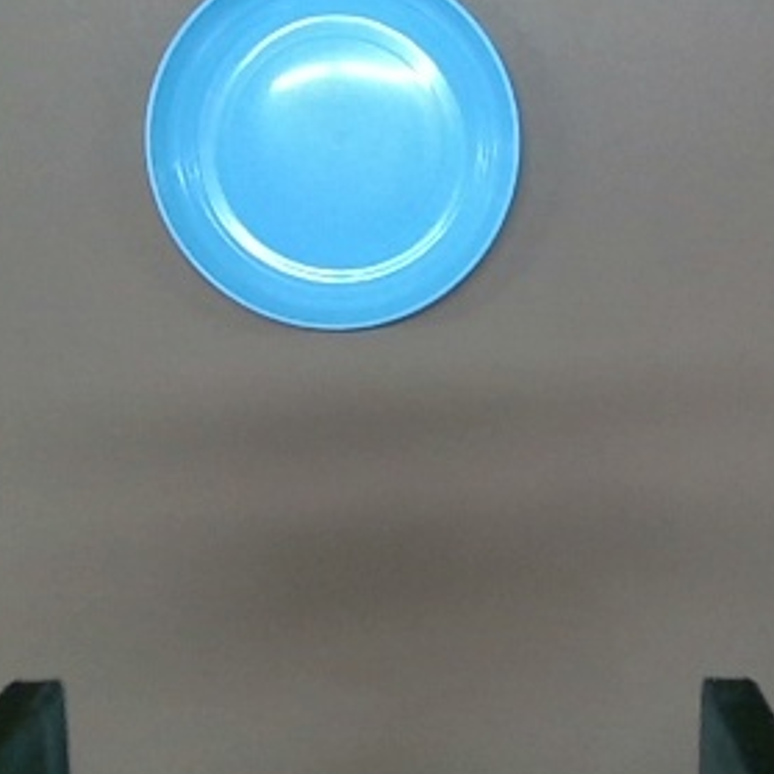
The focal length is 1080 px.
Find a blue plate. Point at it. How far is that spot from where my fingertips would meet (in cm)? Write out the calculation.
Where the fingertips would meet: pixel (387, 701), depth ≈ 16.4 cm
Blue plate: pixel (331, 123), depth ≈ 58.7 cm
Ahead = object depth - fingertip depth = 58.7 - 16.4 = 42.3 cm
Right of the fingertips ≈ -5.7 cm
Down from the fingertips ≈ -15.6 cm
Total distance = √(ahead² + right² + down²) = √(42.3² + (-5.7)² + (-15.6)²) = 45.4 cm
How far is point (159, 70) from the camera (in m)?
0.558
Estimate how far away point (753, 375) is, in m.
0.617
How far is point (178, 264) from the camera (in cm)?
60.2
